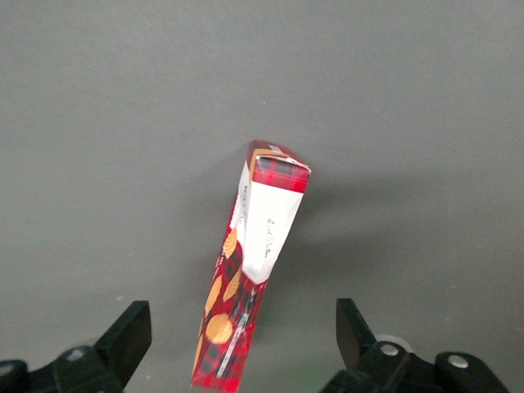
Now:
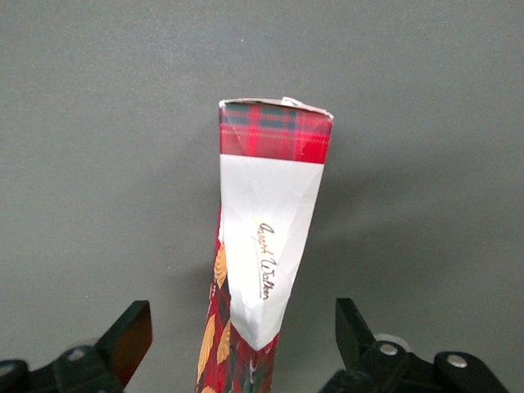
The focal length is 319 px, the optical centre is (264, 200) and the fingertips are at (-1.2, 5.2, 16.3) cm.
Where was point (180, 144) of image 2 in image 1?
[213, 162]
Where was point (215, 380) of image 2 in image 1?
[223, 309]
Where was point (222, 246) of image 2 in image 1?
[233, 230]
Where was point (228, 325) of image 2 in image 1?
[237, 275]
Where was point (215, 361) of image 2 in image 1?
[222, 301]
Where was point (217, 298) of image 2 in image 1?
[224, 264]
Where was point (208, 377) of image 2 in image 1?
[216, 310]
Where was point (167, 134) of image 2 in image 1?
[202, 156]
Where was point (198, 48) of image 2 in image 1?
[233, 105]
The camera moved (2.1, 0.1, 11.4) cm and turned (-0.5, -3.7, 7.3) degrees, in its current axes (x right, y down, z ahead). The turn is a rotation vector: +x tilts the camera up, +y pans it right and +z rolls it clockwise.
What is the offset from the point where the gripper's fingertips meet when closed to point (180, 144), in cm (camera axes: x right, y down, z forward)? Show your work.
In image 1: (213, 162)
Lens distortion: small
Corrected for the turn = (213, 162) rotated by (0.5, 3.7, -7.3) degrees = (229, 165)
Parallax in x = 229 - 180 = 49 px
Pixels from centre = 229 - 264 = -35 px
Depth = (focal length × move right - pixels from centre × move ahead) / parallax = (319 × 2.1 - (-35) × 11.4) / 49 = (669.9 - (-399)) / 49 = 1068.9 / 49 = 21.8 cm
Right of the camera = (x - centre x) × depth / focal length = (180 - 264) × 21.8 / 319 = -5.7 cm
Down from the camera = (y - centre y) × depth / focal length = (144 - 200) × 21.8 / 319 = -3.8 cm
From the fingertips = (right, down, depth) - fingertips = (-5.7, -3.8, 21.8) - (-1.2, 5.2, 16.3) = (-4.5, -9.0, 5.5) cm
Between the fingers? no
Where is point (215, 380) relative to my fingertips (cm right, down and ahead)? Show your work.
In image 1: (223, 309)
Lens distortion: small
Corrected for the turn = (223, 309) rotated by (0.5, 3.7, -7.3) degrees = (258, 308)
Parallax in y = 308 - 380 = -72 px
Pixels from centre = 308 - 200 = 108 px
Depth = (focal length × move down - pixels from centre × move ahead) / parallax = (319 × 0.1 - 108 × 11.4) / (-72) = (31.9 - 1231.2) / (-72) = -1199.3 / (-72) = 16.7 cm
Right of the camera = (x - centre x) × depth / focal length = (215 - 264) × 16.7 / 319 = -2.6 cm
Down from the camera = (y - centre y) × depth / focal length = (380 - 200) × 16.7 / 319 = 9.4 cm
From the fingertips = (right, down, depth) - fingertips = (-2.6, 9.4, 16.7) - (-1.2, 5.2, 16.3) = (-1.4, 4.2, 0.4) cm
Between the fingers? no
